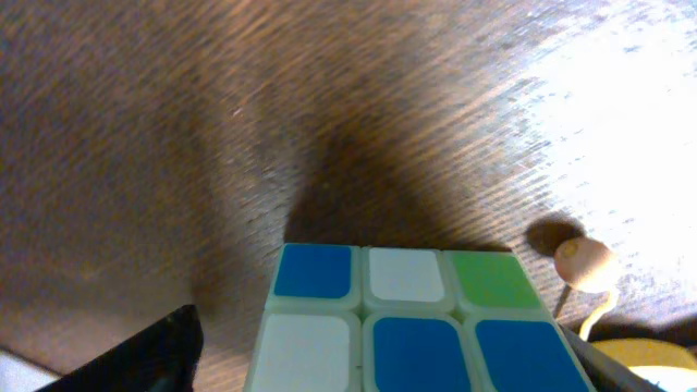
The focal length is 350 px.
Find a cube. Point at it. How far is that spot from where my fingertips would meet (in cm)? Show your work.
Where the fingertips would meet: at (344, 324), depth ≈ 9.5 cm
Cube: at (306, 360), depth ≈ 5.8 cm
Forward = object depth − fingertip depth = 5.8 − 9.5 = -3.7 cm
Right of the fingertips ≈ -0.6 cm
Down from the fingertips ≈ -0.7 cm
Straight-line distance = √(forward² + right² + down²) = √((-3.7)² + (-0.6)² + (-0.7)²) = 3.8 cm
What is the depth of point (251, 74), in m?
0.062
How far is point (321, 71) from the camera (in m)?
0.062
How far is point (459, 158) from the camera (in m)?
0.071
